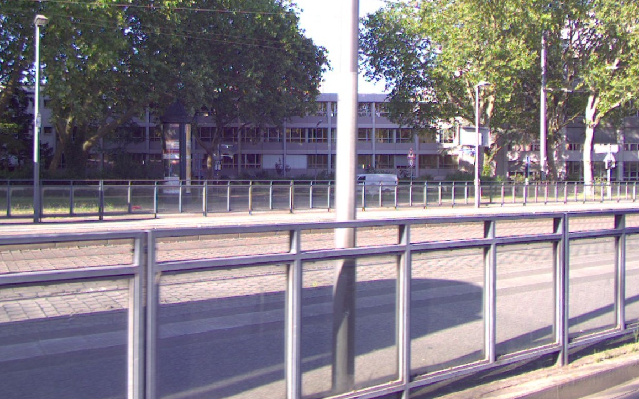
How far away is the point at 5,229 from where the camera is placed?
9609 mm

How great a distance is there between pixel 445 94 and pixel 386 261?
43.0 m

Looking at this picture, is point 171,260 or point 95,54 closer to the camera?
point 171,260

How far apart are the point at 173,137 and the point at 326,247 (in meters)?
18.2

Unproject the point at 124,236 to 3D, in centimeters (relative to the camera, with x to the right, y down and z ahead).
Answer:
(-395, 72, 1068)

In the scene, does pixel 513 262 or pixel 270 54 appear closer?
pixel 513 262

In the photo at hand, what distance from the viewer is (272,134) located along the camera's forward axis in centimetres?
6604

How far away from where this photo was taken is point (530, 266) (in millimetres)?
7145

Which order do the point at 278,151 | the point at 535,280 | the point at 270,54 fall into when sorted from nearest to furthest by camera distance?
the point at 535,280, the point at 270,54, the point at 278,151

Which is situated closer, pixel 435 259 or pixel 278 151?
pixel 435 259

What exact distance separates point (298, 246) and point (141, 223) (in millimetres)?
3282

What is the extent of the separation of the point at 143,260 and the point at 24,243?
265 centimetres

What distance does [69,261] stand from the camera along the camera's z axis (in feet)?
27.7

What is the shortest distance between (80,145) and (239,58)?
10.2m

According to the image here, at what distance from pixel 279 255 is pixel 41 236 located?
4.52 meters

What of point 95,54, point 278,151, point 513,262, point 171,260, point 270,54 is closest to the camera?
point 513,262

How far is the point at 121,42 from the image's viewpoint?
1961cm

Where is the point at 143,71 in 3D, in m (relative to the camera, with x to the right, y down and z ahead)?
(-7.94, -5.52, 23.53)

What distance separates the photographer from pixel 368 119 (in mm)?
68046

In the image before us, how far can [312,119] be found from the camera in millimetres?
66450

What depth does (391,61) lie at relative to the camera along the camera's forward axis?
46.0 m

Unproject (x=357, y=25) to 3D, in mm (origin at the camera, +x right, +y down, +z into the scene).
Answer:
(192, -876, 2850)

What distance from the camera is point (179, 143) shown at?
88.3 feet
